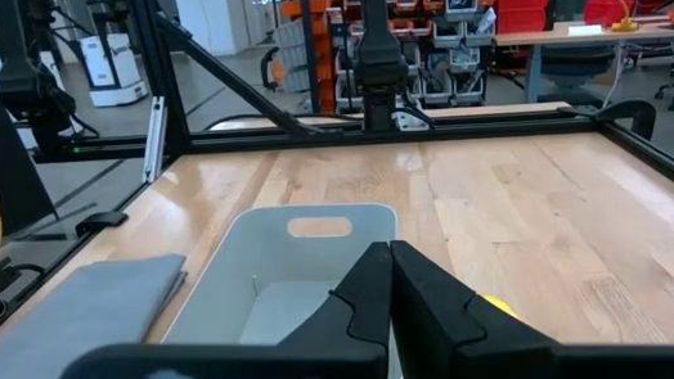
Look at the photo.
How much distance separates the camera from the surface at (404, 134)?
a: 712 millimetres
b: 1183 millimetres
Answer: a
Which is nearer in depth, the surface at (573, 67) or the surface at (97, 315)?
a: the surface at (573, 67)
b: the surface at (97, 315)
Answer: b
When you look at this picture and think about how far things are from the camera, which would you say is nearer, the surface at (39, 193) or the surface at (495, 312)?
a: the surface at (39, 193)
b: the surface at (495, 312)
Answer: b
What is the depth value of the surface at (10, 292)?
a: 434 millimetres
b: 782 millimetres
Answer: a
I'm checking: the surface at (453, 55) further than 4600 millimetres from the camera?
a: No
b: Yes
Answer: a
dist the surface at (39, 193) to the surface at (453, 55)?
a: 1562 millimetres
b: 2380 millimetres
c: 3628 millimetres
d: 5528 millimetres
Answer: b
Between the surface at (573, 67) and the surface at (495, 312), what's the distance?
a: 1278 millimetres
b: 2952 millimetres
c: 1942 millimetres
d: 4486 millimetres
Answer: b
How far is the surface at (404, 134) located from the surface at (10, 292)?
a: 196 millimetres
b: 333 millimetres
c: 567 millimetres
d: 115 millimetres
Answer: c
